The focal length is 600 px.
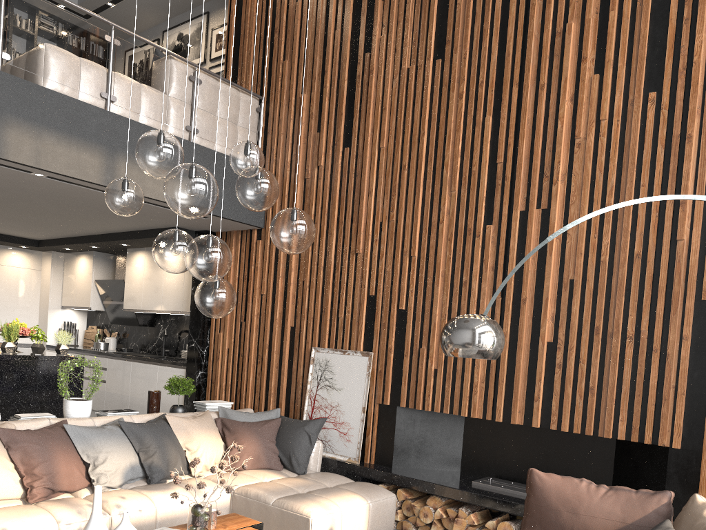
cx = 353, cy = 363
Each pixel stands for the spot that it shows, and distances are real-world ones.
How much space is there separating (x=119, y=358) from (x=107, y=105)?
3.65 m

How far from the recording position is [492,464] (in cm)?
516

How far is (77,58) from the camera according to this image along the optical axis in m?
4.74

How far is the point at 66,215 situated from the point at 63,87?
6.59 ft

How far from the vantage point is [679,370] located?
12.8 ft

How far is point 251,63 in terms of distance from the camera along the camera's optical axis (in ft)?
21.2

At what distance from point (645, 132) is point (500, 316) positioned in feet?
5.13

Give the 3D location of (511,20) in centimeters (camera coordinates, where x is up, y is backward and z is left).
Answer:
(263, -463, -121)

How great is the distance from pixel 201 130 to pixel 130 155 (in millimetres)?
891

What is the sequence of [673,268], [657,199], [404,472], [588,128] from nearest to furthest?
[657,199] → [673,268] → [588,128] → [404,472]

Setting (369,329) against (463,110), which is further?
(369,329)

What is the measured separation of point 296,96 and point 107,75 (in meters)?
1.85

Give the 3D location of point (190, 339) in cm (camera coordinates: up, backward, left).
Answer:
(27, -683, 184)

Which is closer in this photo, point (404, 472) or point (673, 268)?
point (673, 268)

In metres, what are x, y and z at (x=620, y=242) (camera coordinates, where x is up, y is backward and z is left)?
(0.82, -4.12, -1.83)

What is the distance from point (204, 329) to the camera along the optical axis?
6775 mm

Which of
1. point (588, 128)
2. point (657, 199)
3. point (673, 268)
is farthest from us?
point (588, 128)

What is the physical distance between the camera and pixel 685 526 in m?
2.90

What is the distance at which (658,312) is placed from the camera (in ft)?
13.0

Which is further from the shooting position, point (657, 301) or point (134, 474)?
point (134, 474)

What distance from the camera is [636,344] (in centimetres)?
406

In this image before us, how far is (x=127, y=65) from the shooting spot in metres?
5.07

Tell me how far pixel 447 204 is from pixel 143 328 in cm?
521
